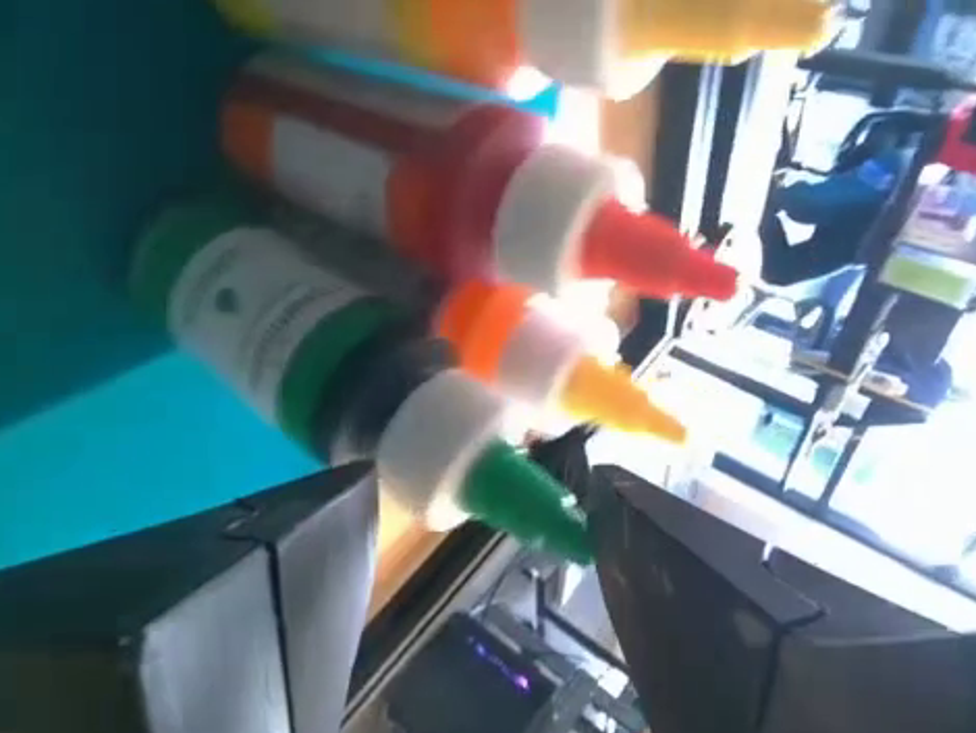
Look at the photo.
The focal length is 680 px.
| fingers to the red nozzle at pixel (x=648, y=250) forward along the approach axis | 2 centimeters |
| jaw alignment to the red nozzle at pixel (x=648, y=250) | 3 centimeters to the right / 4 centimeters up |
